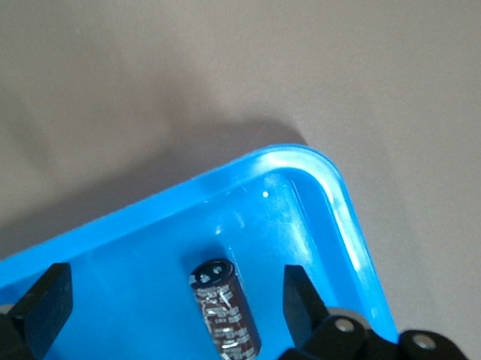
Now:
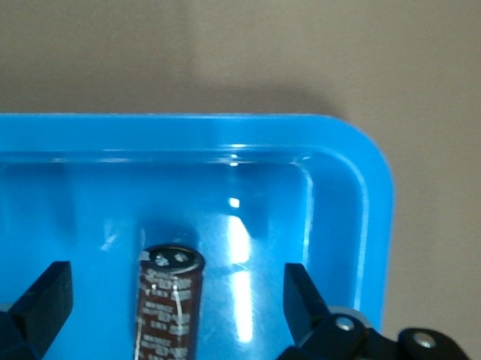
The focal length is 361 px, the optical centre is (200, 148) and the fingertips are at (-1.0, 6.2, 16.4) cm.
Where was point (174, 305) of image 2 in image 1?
[225, 305]
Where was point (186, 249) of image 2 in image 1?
[218, 261]
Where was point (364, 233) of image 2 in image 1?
[339, 222]
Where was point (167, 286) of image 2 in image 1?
[214, 295]
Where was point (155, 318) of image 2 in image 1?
[216, 317]
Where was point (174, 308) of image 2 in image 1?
[226, 306]
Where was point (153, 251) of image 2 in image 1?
[197, 272]
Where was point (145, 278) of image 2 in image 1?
[198, 295]
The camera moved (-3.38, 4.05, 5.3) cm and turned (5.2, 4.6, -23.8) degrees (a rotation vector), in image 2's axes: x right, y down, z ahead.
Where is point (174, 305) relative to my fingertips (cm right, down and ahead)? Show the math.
Match in image 1: (225, 305)
Lens distortion: small
With the camera's turn undone = (225, 305) rotated by (-5.2, -4.6, 23.8) degrees = (122, 336)
Shift in x = 122 - 174 = -52 px
Pixels from centre = 122 - 200 = -78 px
Depth = (focal length × move right - pixels from centre × move ahead) / shift = (361 × (-3.38) - (-78) × 5.3) / (-52) = (-1220.18 - (-413.4)) / (-52) = -806.78 / (-52) = 15.5 cm
Right of the camera = (x - centre x) × depth / focal length = (174 - 200) × 15.5 / 361 = -1.1 cm
Down from the camera = (y - centre y) × depth / focal length = (305 - 148) × 15.5 / 361 = 6.7 cm
From the fingertips = (right, down, depth) - fingertips = (-1.1, 6.7, 15.5) - (-1.0, 6.2, 16.4) = (-0.1, 0.5, -0.9) cm
Would closing now pinch that exact spot? yes
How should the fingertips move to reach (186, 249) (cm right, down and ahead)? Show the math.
Match in image 1: (218, 261)
Lens distortion: small
With the camera's turn undone = (218, 261) rotated by (-5.2, -4.6, 23.8) degrees = (134, 289)
Shift in x = 134 - 186 = -52 px
Pixels from centre = 134 - 200 = -66 px
Depth = (focal length × move right - pixels from centre × move ahead) / shift = (361 × (-3.38) - (-66) × 5.3) / (-52) = (-1220.18 - (-349.8)) / (-52) = -870.38 / (-52) = 16.7 cm
Right of the camera = (x - centre x) × depth / focal length = (186 - 200) × 16.7 / 361 = -0.6 cm
Down from the camera = (y - centre y) × depth / focal length = (249 - 148) × 16.7 / 361 = 4.7 cm
From the fingertips = (right, down, depth) - fingertips = (-0.6, 4.7, 16.7) - (-1.0, 6.2, 16.4) = (0.4, -1.5, 0.3) cm
Would closing now pinch that exact spot? maybe
